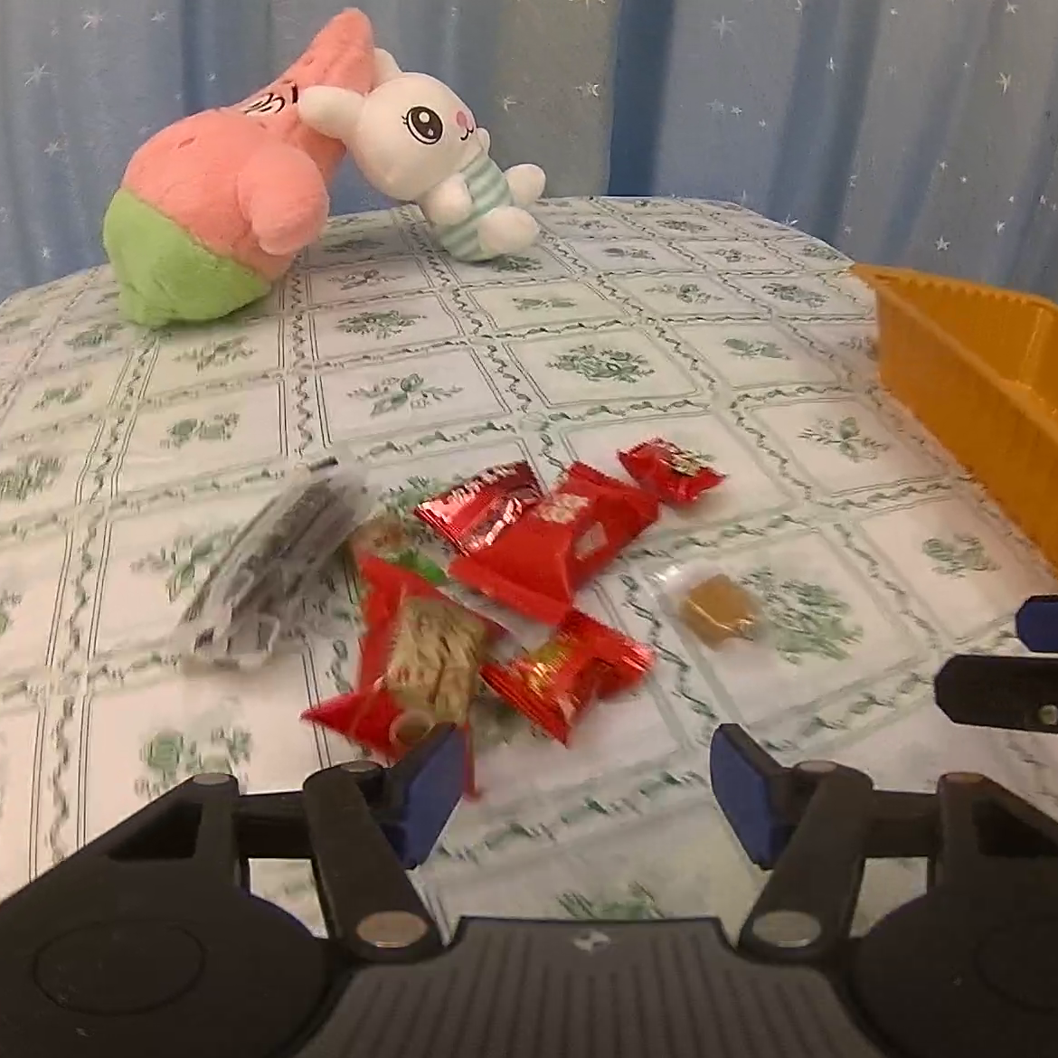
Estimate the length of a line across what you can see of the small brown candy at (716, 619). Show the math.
Real size ≈ 2.3 cm
Edge pixels: (701, 639), (742, 588)
Apparent size = √((742 − 701)² + (639 − 588)²) = 65 px
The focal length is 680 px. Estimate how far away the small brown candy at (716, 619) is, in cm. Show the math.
Depth = focal length × real size / apparent size = 680 × 2.3 / 65 = 24.1 cm
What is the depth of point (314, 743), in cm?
17.8
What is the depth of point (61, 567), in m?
0.208
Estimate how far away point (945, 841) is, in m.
0.073
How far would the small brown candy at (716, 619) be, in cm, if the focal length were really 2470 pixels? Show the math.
Depth = focal length × real size / apparent size = 2470 × 2.3 / 65 = 87.4 cm
